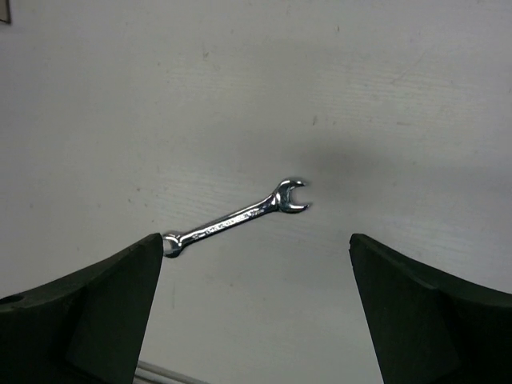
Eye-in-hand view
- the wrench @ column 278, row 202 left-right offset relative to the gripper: 1.7 centimeters to the right
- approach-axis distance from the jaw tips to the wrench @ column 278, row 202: 8.4 centimeters
